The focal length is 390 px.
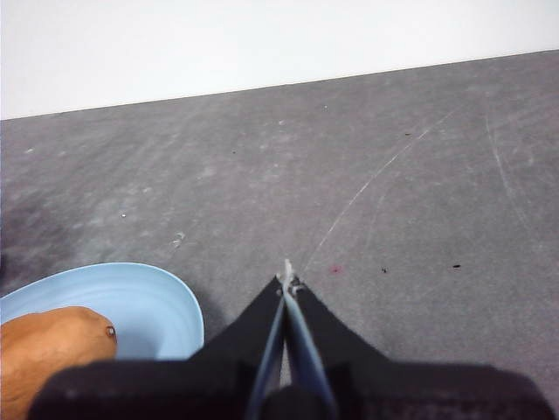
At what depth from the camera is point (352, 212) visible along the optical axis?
0.371 metres

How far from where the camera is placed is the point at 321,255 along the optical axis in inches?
12.90

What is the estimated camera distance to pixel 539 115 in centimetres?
48.0

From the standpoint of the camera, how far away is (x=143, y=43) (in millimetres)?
741

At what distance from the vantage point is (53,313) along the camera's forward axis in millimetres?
232

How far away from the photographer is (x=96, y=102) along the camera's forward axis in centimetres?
81.1

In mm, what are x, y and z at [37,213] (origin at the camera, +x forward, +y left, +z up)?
(460, 290, -5)

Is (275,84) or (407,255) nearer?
(407,255)

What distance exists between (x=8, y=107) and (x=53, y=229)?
57.8cm

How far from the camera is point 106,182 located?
0.502m

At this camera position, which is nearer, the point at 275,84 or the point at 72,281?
the point at 72,281

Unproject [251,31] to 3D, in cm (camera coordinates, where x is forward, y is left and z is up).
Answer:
(71.5, 6.4, 32.0)

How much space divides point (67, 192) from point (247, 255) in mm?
293

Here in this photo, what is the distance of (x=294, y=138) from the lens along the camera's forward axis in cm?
53.2

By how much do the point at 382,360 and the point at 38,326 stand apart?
21.8 centimetres

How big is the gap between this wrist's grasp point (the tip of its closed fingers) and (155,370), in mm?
81

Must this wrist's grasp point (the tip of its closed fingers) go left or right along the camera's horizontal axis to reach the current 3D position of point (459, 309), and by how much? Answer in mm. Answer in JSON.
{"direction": "right", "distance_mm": 115}

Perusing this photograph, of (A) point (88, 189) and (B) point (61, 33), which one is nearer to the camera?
(A) point (88, 189)

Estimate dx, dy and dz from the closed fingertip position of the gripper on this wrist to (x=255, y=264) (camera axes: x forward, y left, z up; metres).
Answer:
(0.197, 0.026, -0.021)

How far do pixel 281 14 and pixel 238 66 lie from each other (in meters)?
0.121

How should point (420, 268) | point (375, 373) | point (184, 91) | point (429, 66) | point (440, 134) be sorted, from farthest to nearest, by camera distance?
1. point (184, 91)
2. point (429, 66)
3. point (440, 134)
4. point (420, 268)
5. point (375, 373)

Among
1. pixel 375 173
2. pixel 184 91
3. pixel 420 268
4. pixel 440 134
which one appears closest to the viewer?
pixel 420 268

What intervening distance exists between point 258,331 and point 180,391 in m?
0.039

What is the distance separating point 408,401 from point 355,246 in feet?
0.923

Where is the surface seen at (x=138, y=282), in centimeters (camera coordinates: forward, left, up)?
(31.1, 11.6, -5.8)

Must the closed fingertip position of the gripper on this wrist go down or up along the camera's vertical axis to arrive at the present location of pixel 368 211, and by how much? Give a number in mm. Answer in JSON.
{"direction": "up", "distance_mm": 24}

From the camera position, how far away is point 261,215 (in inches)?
15.33
